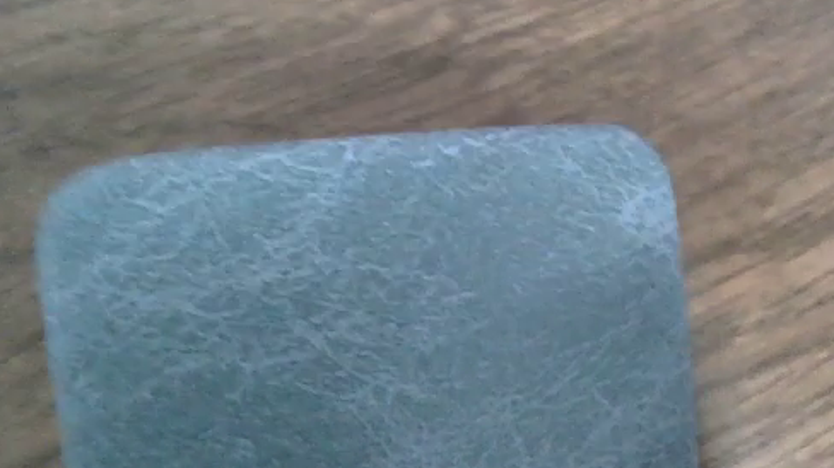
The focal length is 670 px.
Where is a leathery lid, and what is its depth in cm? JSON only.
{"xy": [368, 407], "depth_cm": 6.7}
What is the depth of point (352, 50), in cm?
9.8
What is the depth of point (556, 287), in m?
0.070
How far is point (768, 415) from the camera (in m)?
0.113
